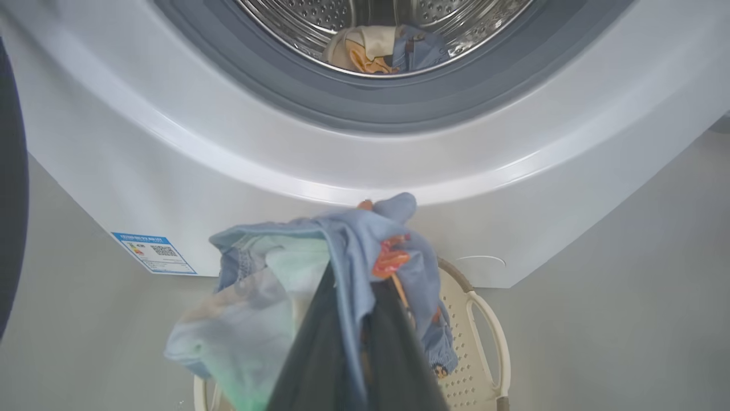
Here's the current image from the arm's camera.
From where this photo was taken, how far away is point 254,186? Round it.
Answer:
Approximately 0.27 m.
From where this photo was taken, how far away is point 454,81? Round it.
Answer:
Approximately 0.25 m.
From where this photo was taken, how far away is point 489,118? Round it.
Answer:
Approximately 0.24 m.
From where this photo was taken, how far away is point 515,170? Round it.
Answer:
Approximately 0.27 m.
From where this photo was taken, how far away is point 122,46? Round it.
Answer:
Approximately 0.18 m.
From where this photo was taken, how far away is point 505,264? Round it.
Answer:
Approximately 0.41 m.
